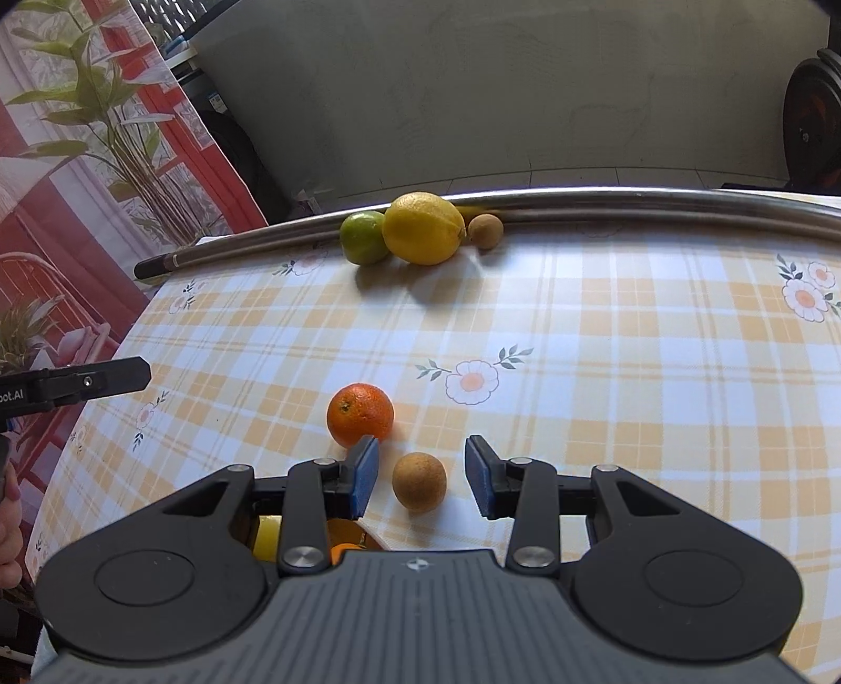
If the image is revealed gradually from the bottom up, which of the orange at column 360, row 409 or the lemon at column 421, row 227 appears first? The orange.
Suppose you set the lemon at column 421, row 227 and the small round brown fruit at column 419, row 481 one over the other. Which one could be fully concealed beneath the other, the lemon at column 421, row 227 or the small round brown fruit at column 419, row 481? The small round brown fruit.
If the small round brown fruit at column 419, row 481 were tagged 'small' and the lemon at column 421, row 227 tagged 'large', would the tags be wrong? No.
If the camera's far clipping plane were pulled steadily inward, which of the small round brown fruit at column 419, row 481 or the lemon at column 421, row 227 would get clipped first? The lemon.
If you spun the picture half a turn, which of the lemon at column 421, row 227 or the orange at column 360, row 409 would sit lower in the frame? The lemon.
